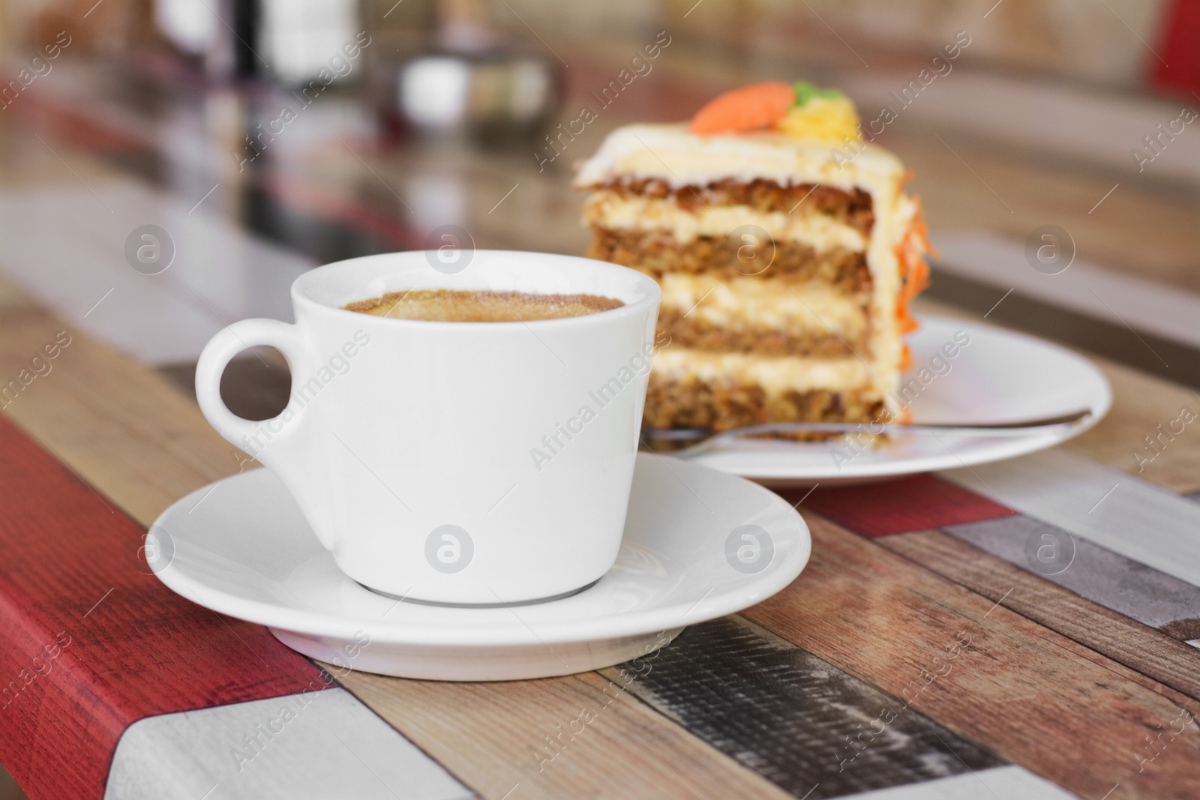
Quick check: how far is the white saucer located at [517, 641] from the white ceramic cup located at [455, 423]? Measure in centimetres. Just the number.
5.2
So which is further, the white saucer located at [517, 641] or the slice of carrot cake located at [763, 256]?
slice of carrot cake
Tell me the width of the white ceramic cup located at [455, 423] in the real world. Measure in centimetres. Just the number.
7.7
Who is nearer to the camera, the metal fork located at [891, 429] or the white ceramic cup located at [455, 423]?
white ceramic cup
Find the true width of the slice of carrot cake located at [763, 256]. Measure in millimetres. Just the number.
91
